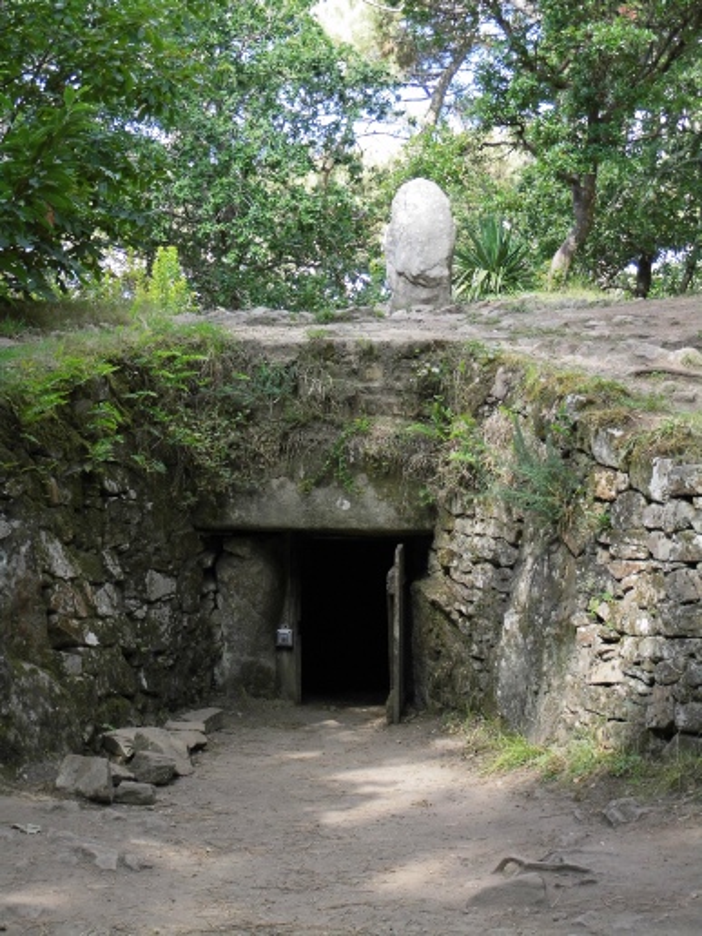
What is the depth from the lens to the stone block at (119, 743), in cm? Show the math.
Opposite edges: (100, 745), (134, 745)
True size parallel to the image plane ~ 21.9 cm
Size in the image = 134 - 100 = 34 px
Focal length ~ 1270 px
Distance = focal length * true size / size in the image = 1270 * 21.9 / 34 = 818.0 cm
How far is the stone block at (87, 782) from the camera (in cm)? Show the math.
Opposite edges: (55, 780), (112, 780)
True size parallel to the image plane ~ 33.5 cm
Size in the image = 112 - 55 = 57 px
Distance = focal length * true size / size in the image = 1270 * 33.5 / 57 = 746.4 cm
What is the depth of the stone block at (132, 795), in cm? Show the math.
Opposite edges: (113, 792), (156, 794)
True size parallel to the image plane ~ 24.9 cm
Size in the image = sqrt((156 - 113)**2 + (794 - 792)**2) = 43 px
Distance = focal length * true size / size in the image = 1270 * 24.9 / 43 = 735.4 cm
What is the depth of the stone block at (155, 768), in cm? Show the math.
Opposite edges: (128, 764), (176, 775)
True size parallel to the image plane ~ 31.3 cm
Size in the image = sqrt((176 - 128)**2 + (775 - 764)**2) = 49 px
Distance = focal length * true size / size in the image = 1270 * 31.3 / 49 = 811.2 cm
